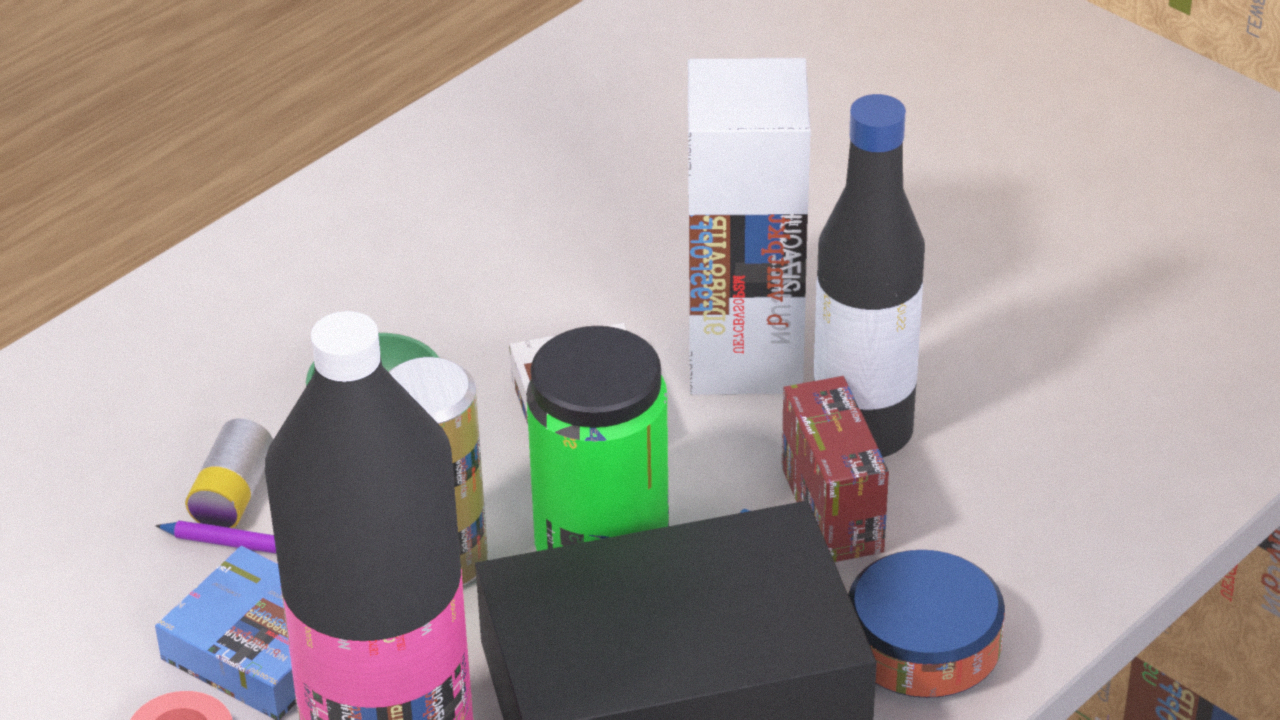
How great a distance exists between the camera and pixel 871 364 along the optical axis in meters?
1.646

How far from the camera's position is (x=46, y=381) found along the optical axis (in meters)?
1.759

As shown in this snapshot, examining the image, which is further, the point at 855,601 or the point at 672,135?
the point at 672,135

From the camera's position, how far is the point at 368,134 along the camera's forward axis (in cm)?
194.1

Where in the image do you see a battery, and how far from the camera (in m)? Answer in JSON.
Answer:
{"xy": [229, 474], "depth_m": 1.649}

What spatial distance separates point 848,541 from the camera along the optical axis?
1.623 meters

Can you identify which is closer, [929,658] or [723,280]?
[929,658]

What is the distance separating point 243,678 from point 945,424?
1.472 ft

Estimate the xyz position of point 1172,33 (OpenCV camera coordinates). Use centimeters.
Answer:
(36.8, -22.6, 200.4)

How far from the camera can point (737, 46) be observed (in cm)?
201.1

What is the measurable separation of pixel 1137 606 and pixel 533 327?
41.9cm

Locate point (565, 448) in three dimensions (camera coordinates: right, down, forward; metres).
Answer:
(-0.040, 0.047, 1.551)

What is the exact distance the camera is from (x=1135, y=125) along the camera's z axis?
1936mm

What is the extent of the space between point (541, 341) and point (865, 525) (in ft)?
0.794

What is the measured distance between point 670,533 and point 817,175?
0.412 metres

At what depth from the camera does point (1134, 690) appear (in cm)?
240.2

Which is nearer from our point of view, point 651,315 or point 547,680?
point 547,680

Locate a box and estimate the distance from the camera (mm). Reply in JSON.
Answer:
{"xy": [835, 466], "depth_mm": 1598}

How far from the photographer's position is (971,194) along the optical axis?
1.882 metres
